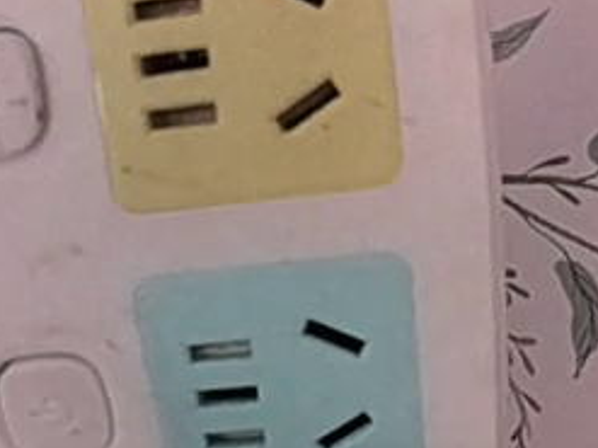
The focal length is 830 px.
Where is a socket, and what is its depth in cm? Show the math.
Pixel: (238, 20)
Edge pixels: (95, 74), (391, 35)
Size in pixels = √((391 - 95)² + (74 - 35)²) = 299 px
Actual size ≈ 3.1 cm
Distance from the camera = focal length × actual size / size in pixels = 830 × 3.1 / 299 = 8.6 cm
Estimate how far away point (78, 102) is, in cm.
8.6
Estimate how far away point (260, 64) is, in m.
0.084
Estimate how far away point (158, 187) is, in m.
0.089
